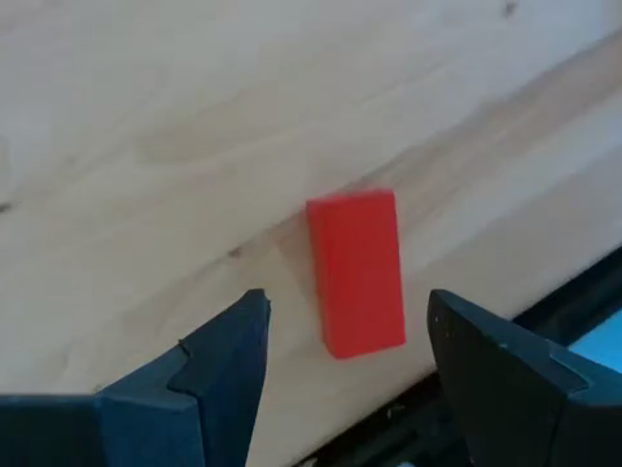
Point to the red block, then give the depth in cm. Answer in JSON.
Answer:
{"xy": [357, 271], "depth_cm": 15.7}

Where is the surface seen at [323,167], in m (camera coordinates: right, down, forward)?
(0.005, -0.025, 0.163)

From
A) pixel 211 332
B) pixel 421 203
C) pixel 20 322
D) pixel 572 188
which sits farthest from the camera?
pixel 572 188

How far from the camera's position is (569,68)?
7.56 inches

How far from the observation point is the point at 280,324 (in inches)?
6.58

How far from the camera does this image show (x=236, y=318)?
8.6 centimetres

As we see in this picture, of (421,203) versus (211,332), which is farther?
(421,203)

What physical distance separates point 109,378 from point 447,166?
15.7cm

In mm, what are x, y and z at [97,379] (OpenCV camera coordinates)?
(-77, 53, 149)

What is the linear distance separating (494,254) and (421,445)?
0.091m

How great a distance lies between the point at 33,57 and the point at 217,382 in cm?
12.6

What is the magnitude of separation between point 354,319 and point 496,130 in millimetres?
104

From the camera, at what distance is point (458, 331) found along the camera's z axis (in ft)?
0.277

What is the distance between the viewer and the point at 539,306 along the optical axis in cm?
20.6

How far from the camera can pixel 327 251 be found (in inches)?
6.06

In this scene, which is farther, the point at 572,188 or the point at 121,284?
the point at 572,188

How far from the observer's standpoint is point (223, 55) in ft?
0.480

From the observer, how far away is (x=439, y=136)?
0.580 feet
